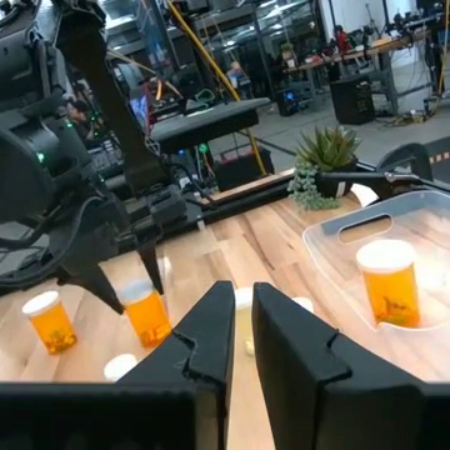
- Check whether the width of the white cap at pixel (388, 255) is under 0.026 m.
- no
